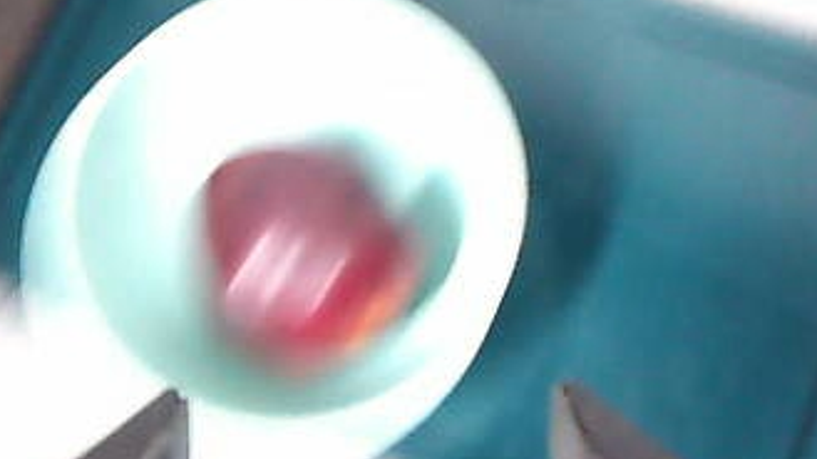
Check whether the width of the plum at [314, 269] is under 5 inches. Answer yes or no.

Yes.

Tell me how far it is between the light green bowl at [291, 58] and the dark green tray at [746, 182]. I need it in inches.

Around 5.1 inches, point to point.

Find the distance between the plum at [314, 269] and the camera. I need it in inches.

I'd estimate 10.7 inches.

Looking at this photo, what's the depth of the light green bowl at [291, 58]? I need it in inches.

It's about 12.2 inches away.

